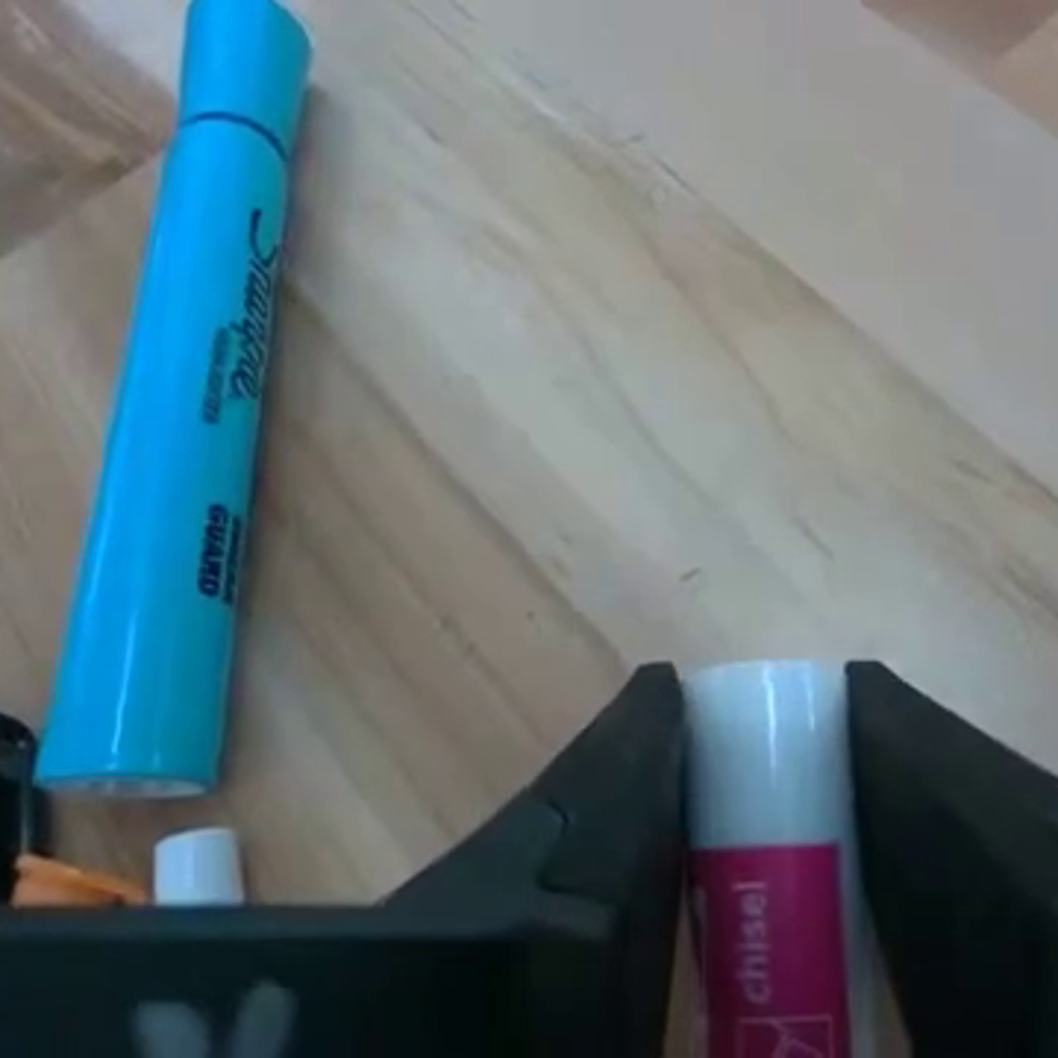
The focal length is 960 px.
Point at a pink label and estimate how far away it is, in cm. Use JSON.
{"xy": [762, 853], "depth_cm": 8.8}
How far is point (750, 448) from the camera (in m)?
0.12
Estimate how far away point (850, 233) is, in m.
0.12
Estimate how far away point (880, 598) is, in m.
0.11
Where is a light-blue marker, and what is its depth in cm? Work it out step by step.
Pixel: (183, 412)
Edges: (118, 385), (262, 413)
Apparent size = √((262 − 118)² + (413 − 385)²) = 147 px
Physical size ≈ 1.6 cm
Depth = focal length × physical size ÷ apparent size = 960 × 1.6 ÷ 147 = 10.4 cm
